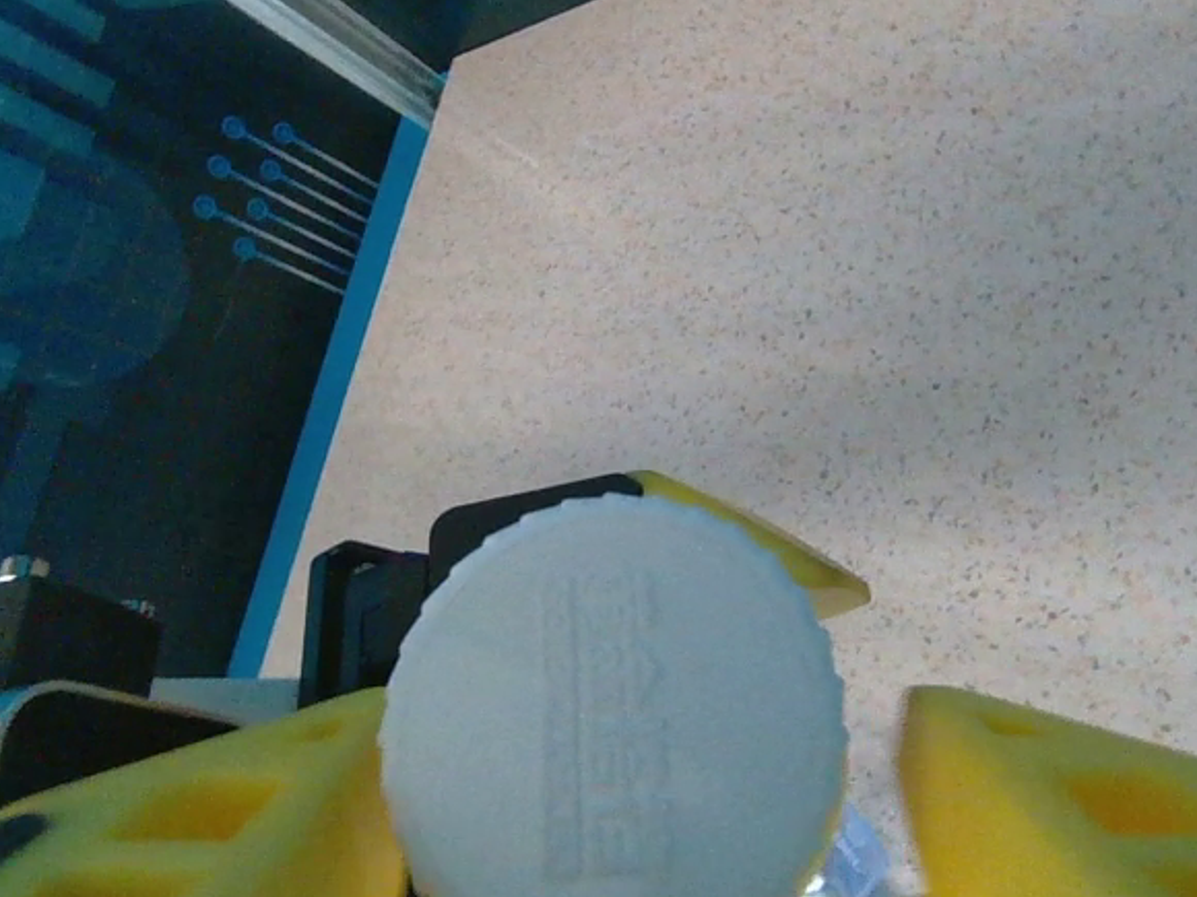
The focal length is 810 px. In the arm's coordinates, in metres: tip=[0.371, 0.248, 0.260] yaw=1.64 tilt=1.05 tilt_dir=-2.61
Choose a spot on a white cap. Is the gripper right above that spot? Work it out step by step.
White cap: at (613, 739)
Spot straight below the gripper: (659, 728)
Gap right in the image ≈ 0.015 m (as if seen from straight overhead; perspective puts the point's pixel left of the landing spot)
Gap up in the image ≈ -0.003 m
Image right, in the arm's axes = (cos(yaw), sin(yaw)) = (cos(1.64), sin(1.64)) = (-0.069, 0.998)
Image up, in the arm's axes = (-sin(yaw), cos(yaw)) = (-0.998, -0.069)
Move = gap right × image right + gap up × image up = 0.015 × (-0.069, 0.998) + (-0.003) × (-0.998, -0.069) = (0.002, 0.015) m
Goal = tip + move = (0.371, 0.248) + (0.002, 0.015) = (0.373, 0.263) m
Distance to move = √(0.002² + 0.015²) = 0.015 m
Lined up (within 0.02 m)? 0.015 < 0.02, so yes
